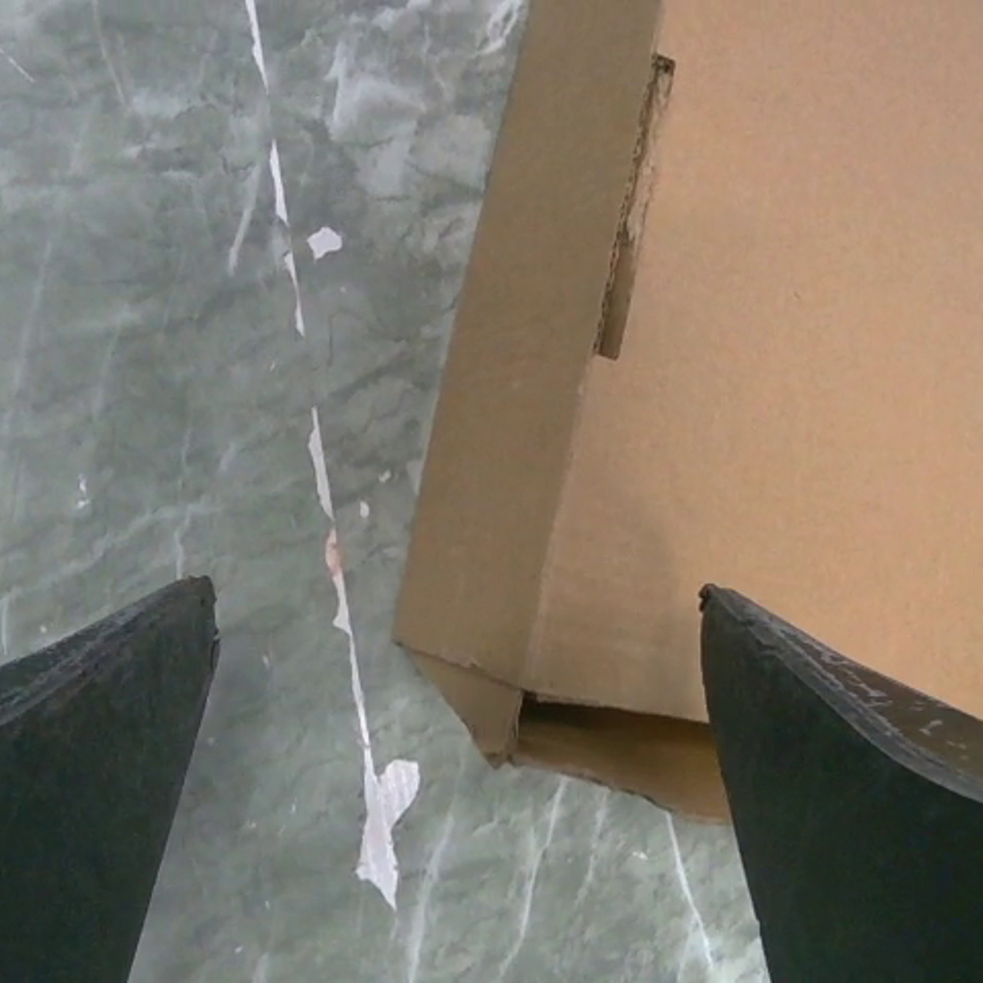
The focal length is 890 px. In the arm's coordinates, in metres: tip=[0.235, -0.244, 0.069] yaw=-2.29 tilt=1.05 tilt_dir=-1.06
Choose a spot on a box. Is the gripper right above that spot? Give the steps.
Box: at (871, 363)
Going straight down, the gripper lands at: (338, 588)
Gap right in the picture: about 0.096 m
Gap up in the picture: about 0.050 m
Picture right, in the arm's axes = (cos(yaw), sin(yaw)) = (cos(-2.29), sin(-2.29)) = (-0.659, -0.752)
Picture up, in the arm's axes = (-sin(yaw), cos(yaw)) = (0.752, -0.659)
Move = gap right * picture right + gap up * picture up = 0.096 * (-0.659, -0.752) + 0.050 * (0.752, -0.659) = (-0.026, -0.105) m
Goal = tip + move = (0.235, -0.244) + (-0.026, -0.105) = (0.209, -0.349) m
Length of the move = sqrt((-0.026)^2 + (-0.105)^2) = 0.108 m
Lined up (within 0.02 m)? 0.108 >= 0.02, so no
